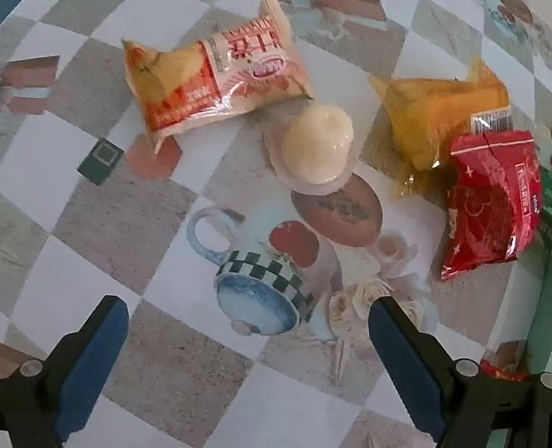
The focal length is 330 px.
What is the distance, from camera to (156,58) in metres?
0.14

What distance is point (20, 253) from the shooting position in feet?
0.49

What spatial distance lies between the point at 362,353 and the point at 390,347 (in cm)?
7.4

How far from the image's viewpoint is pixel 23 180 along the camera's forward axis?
0.515 feet

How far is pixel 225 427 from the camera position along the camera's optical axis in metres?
0.15

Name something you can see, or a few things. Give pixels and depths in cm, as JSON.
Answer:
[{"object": "orange-and-white packet", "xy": [215, 78], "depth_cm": 14.7}, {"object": "yellow bag", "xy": [441, 110], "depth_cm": 14.4}, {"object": "red bag", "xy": [490, 207], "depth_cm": 15.1}, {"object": "pale round jelly cup", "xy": [315, 150], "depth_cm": 14.8}]

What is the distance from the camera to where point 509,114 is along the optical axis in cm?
15.0

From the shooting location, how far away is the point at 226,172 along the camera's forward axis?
0.564 ft

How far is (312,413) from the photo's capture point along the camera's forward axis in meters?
0.15

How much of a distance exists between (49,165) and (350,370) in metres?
0.21

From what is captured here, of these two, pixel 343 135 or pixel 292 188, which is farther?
pixel 292 188

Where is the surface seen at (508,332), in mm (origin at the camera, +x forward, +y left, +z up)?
(174, -158, -74)

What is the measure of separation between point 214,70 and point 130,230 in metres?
0.09

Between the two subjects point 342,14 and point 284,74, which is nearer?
point 284,74

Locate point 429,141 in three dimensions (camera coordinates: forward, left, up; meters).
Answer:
(0.146, -0.076, 0.039)

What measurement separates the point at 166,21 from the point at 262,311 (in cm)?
19.5

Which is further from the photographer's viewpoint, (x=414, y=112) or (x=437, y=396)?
(x=414, y=112)

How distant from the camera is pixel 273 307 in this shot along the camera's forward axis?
0.16 metres
